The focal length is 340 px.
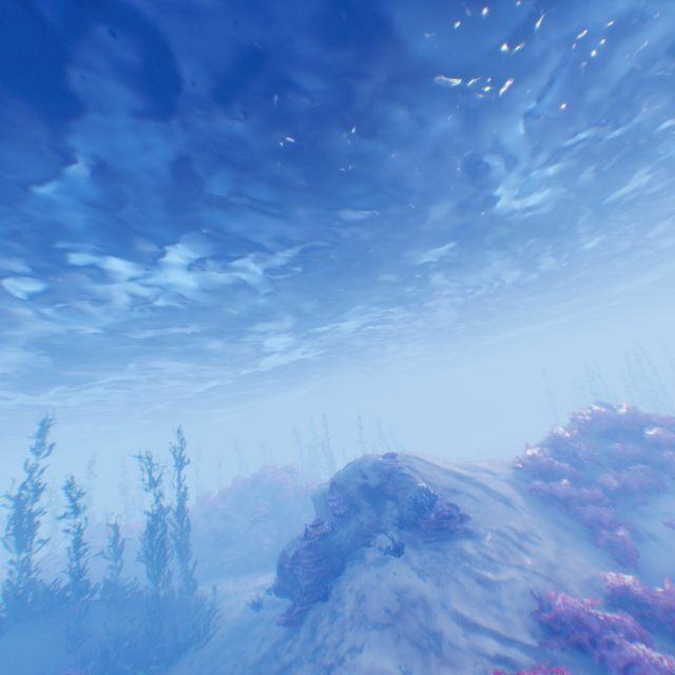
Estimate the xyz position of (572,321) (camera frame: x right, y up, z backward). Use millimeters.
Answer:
(28377, 1977, -40812)

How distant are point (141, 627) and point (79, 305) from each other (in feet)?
39.9

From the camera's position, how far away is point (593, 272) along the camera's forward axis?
23922mm

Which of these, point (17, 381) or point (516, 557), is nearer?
point (516, 557)

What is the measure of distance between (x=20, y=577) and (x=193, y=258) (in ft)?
40.2

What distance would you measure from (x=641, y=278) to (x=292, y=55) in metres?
34.6

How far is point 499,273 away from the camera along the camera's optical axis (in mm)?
20125

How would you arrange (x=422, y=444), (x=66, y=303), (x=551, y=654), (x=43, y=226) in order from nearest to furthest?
(x=551, y=654) → (x=43, y=226) → (x=66, y=303) → (x=422, y=444)

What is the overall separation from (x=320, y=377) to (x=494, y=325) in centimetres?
1989

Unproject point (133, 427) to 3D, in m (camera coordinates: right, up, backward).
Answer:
(-28.53, -12.61, -47.19)

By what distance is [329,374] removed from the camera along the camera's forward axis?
40.5 m

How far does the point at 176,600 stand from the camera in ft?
47.8

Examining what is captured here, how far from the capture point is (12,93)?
20.0ft

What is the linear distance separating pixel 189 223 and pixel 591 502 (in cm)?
1543

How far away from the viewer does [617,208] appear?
50.4ft

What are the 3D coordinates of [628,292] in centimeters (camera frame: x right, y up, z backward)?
(2795, 431, -3247)

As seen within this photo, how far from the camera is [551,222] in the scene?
15.3 metres

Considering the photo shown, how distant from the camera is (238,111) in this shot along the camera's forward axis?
7.30 metres

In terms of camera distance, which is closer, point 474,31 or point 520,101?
point 474,31

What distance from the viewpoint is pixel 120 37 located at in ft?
18.6

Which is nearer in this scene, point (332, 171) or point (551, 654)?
point (551, 654)

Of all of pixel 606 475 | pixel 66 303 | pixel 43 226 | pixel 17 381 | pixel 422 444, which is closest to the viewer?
pixel 43 226

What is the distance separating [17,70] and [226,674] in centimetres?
1431
